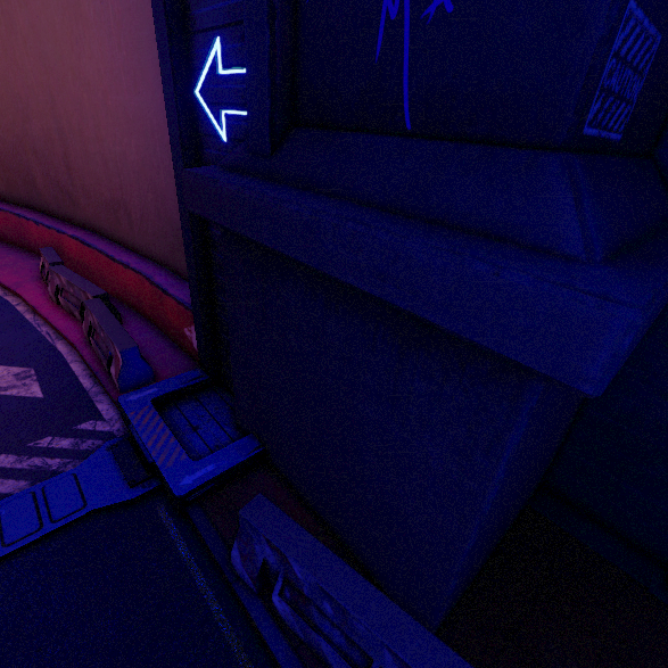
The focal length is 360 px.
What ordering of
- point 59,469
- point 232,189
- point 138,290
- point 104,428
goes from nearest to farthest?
point 232,189
point 59,469
point 104,428
point 138,290

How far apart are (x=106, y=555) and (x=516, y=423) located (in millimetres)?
4899

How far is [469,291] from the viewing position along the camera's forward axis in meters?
1.97

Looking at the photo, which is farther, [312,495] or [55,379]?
[55,379]

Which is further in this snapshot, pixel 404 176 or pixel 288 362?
pixel 288 362

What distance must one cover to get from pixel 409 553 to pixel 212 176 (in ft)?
14.0

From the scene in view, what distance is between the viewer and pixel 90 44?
757cm

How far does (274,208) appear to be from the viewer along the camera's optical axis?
3.07 m

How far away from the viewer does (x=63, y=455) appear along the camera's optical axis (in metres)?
5.65

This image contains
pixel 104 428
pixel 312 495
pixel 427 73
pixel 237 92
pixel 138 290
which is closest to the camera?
pixel 427 73

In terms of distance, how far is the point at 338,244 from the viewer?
2617 mm

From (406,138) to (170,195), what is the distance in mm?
6287

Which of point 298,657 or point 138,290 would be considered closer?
point 298,657

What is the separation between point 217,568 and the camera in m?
4.36

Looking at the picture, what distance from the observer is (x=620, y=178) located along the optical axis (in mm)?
2528

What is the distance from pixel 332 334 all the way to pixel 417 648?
8.77ft

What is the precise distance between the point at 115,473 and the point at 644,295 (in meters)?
6.22

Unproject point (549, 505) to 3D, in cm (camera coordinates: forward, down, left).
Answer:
(516, 245, -308)

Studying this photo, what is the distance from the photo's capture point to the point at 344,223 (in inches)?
99.5

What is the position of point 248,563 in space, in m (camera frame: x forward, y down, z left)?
(3.90, 2.44, 0.90)

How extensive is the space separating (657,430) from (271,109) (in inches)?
215

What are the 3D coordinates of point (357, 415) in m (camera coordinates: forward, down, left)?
(3.52, 0.79, -0.23)

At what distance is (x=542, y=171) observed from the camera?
2.06 meters
